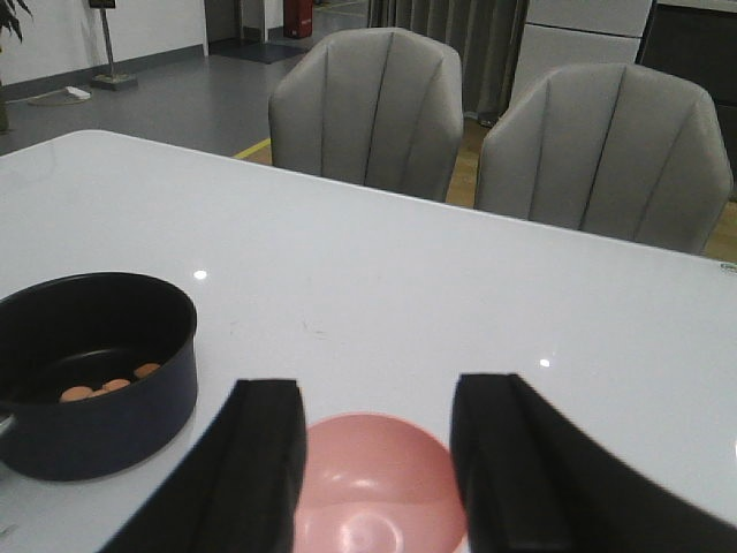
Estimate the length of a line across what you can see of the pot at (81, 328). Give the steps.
Physical size ≈ 17.7 cm
Opposite edges: (98, 273), (98, 476)
Size in the image = 476 - 273 = 203 px
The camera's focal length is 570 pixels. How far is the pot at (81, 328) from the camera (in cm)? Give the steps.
Distance = focal length * physical size / size in the image = 570 * 17.7 / 203 = 49.7 cm
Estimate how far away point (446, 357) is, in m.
0.58
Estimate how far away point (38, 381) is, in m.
0.49
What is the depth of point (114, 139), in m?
1.05
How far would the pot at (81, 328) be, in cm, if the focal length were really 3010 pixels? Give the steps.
Distance = focal length * physical size / size in the image = 3010 * 17.7 / 203 = 262.4 cm
